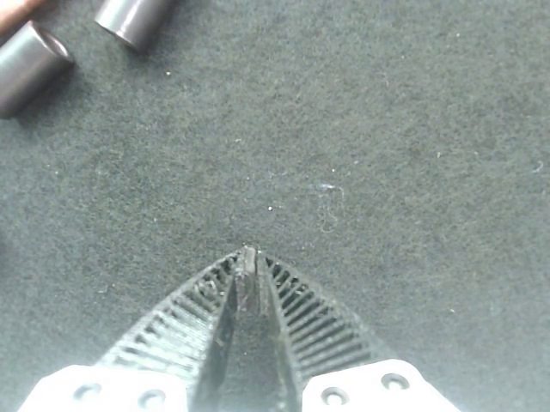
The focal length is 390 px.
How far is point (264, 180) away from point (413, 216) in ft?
0.184

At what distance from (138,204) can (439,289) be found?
11.8 cm

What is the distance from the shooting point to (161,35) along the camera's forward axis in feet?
0.520

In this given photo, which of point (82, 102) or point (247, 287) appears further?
point (82, 102)

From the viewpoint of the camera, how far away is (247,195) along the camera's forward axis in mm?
151

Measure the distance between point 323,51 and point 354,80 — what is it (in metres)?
0.016

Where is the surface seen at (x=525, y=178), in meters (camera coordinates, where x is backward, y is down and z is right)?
(-0.133, -0.007, 0.086)

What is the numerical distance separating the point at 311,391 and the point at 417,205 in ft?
0.279

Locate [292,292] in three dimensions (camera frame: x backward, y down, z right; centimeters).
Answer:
(-10.8, 2.6, 0.6)

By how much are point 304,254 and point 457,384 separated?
0.069 metres

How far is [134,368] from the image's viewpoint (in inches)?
3.24

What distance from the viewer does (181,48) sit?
157 mm

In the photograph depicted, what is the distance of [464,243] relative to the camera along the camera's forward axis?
0.136 metres

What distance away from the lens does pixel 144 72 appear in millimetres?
160

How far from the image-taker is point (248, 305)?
123 millimetres

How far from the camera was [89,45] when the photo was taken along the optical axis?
0.164 m

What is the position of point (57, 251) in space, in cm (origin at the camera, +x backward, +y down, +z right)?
(-16.4, 2.2, -9.0)

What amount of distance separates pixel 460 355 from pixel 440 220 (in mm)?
47

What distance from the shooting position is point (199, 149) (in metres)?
0.155
